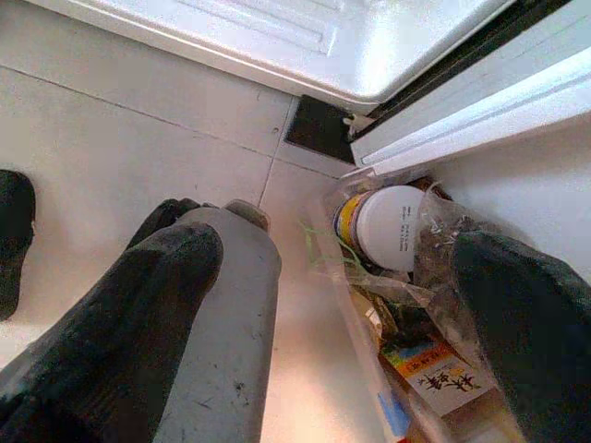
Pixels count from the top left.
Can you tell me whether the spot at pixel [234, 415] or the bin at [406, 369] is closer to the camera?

spot at pixel [234, 415]

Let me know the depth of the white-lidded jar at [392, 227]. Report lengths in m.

0.266

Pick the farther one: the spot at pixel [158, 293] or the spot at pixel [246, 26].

spot at pixel [246, 26]

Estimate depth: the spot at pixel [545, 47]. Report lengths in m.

0.152

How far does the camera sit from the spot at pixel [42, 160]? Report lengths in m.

0.490

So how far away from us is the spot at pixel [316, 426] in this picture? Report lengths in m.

0.573

